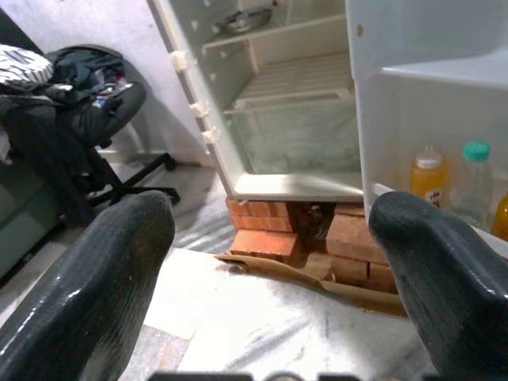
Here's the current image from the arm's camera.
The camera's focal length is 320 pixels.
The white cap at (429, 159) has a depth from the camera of 47.5 cm.
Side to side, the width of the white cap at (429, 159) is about 3.3 cm.
